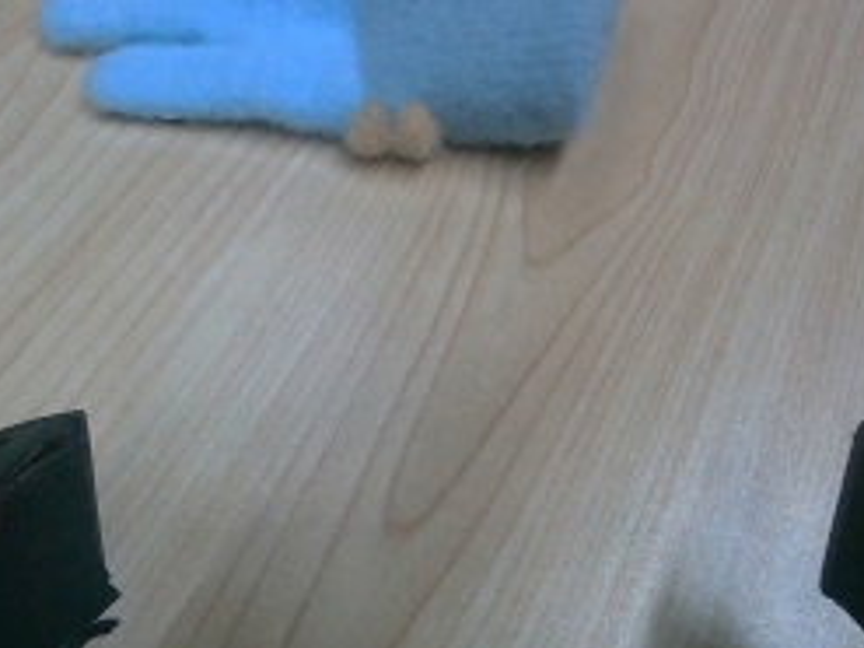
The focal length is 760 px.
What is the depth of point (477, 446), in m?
0.120
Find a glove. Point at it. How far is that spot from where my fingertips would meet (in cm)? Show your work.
Where the fingertips would meet: pixel (460, 464), depth ≈ 11.2 cm
Glove: pixel (393, 75), depth ≈ 14.4 cm
Forward = object depth - fingertip depth = 14.4 - 11.2 = 3.2 cm
Right of the fingertips ≈ -1.0 cm
Down from the fingertips ≈ -7.2 cm
Total distance = √(forward² + right² + down²) = √(3.2² + (-1.0)² + (-7.2)²) = 7.9 cm
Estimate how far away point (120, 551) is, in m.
0.112
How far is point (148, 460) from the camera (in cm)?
11.9
